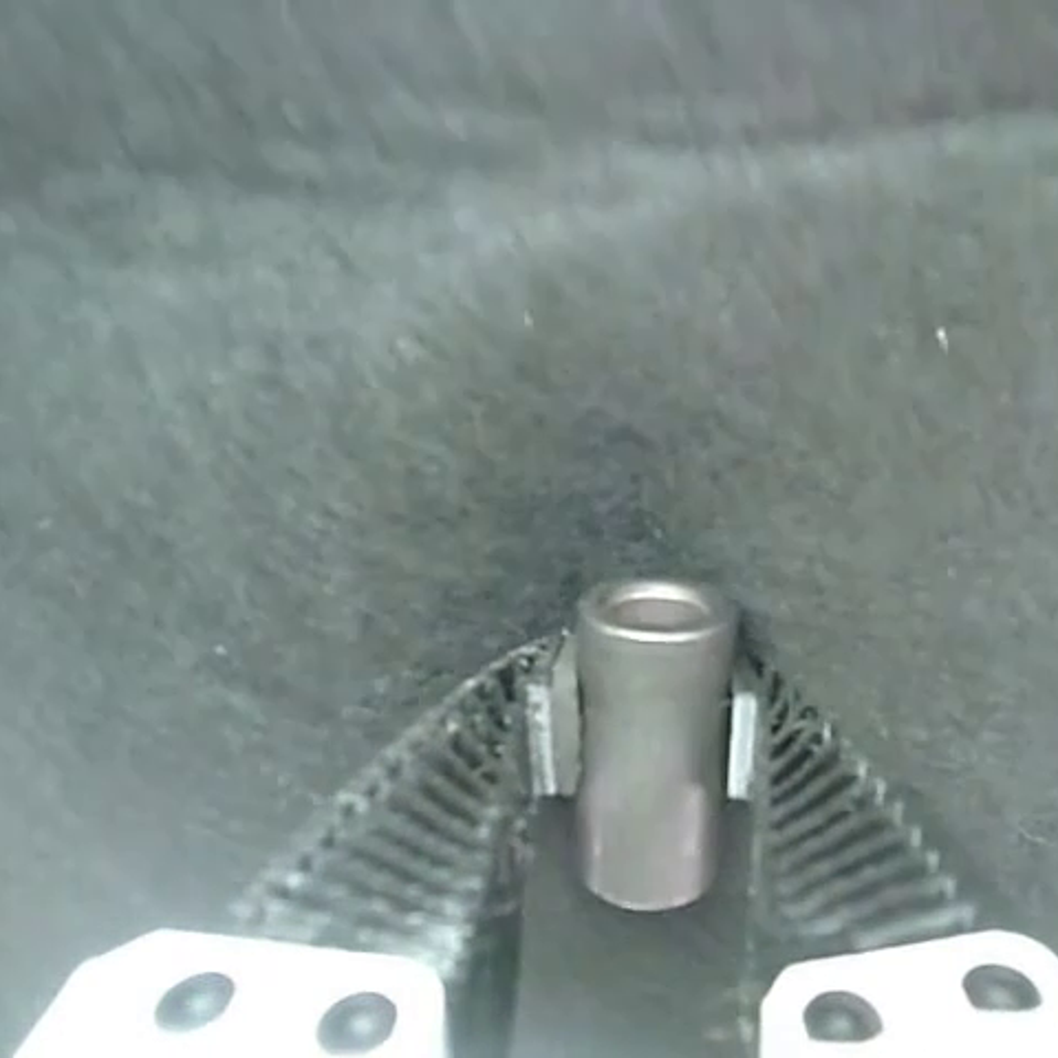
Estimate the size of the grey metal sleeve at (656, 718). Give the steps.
Actual size ≈ 4.2 cm
Edge pixels: (656, 580), (656, 909)
Size in pixels = 909 - 580 = 329 px
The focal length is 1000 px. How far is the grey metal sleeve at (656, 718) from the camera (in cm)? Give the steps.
Distance = focal length · actual size / size in pixels = 1000 · 4.2 / 329 = 12.8 cm
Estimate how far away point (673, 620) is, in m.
0.122
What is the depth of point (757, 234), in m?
0.123
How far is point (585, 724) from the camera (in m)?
0.125
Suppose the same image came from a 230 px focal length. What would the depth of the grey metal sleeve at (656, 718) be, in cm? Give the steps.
Distance = focal length · actual size / size in pixels = 230 · 4.2 / 329 = 2.9 cm
